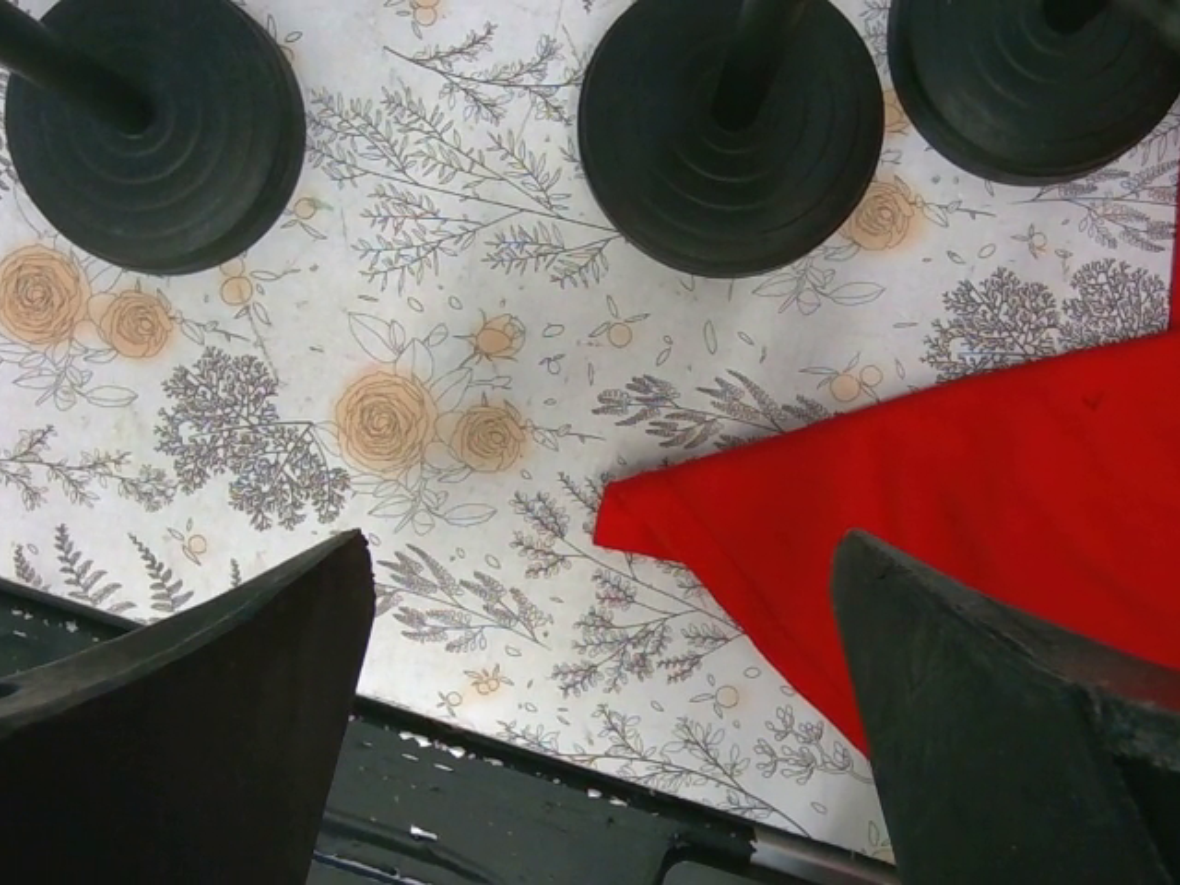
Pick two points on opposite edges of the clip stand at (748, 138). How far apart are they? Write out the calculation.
True span ≈ 11.1 cm
Edges: (579, 138), (882, 138)
Span in the image = 882 - 579 = 303 px
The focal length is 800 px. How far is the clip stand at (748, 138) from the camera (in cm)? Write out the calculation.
Depth = focal length × true span / span in the image = 800 × 11.1 / 303 = 29.3 cm
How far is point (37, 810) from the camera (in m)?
0.063
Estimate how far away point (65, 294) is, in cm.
31.3
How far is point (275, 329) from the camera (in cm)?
31.3
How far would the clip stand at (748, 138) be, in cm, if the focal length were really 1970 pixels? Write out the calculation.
Depth = focal length × true span / span in the image = 1970 × 11.1 / 303 = 72.2 cm
